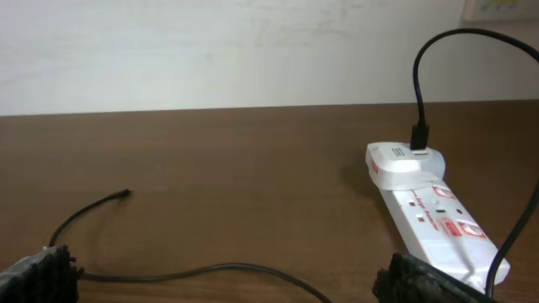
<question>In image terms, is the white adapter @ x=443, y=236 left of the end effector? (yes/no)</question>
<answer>no</answer>
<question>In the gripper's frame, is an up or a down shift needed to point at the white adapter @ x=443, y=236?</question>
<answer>Go down.</answer>
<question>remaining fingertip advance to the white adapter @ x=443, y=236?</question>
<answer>Close to 0.159 meters.</answer>
